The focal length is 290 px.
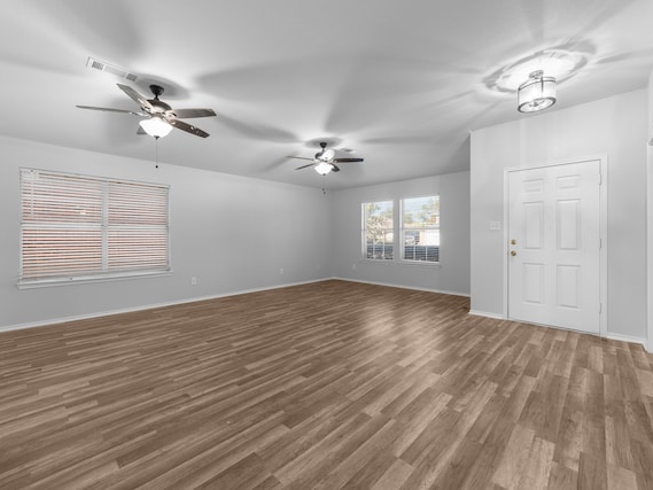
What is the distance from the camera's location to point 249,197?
6.70 meters

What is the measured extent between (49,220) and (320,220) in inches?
225

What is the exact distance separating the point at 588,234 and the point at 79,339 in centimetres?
627

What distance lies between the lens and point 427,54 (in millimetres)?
2402

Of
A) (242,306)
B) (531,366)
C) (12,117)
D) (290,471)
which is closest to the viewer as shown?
(290,471)

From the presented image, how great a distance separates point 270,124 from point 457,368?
3430 mm

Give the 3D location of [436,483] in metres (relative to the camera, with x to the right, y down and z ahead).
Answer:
(0.53, 1.16, 1.44)

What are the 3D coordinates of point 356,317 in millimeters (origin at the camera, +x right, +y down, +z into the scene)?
(446, 1100, 4496)

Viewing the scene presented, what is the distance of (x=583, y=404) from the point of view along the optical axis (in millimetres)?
2139

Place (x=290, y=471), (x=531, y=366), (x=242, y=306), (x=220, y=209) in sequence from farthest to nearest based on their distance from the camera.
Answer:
(x=220, y=209), (x=242, y=306), (x=531, y=366), (x=290, y=471)

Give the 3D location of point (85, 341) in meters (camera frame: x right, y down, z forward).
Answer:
(-2.91, 1.16, 3.48)

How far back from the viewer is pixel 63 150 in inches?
172

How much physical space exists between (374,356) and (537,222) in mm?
2818

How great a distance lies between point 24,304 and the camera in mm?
4054

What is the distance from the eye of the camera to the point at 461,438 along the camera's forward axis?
1.76m

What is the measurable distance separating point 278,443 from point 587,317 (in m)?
3.87

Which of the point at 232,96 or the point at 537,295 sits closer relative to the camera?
the point at 232,96

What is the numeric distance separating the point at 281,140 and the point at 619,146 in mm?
4071

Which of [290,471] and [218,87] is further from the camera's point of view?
[218,87]

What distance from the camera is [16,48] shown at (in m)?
2.13

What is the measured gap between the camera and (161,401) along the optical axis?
7.14ft

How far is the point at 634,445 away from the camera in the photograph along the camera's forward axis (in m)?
1.71

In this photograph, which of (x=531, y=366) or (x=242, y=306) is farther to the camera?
(x=242, y=306)
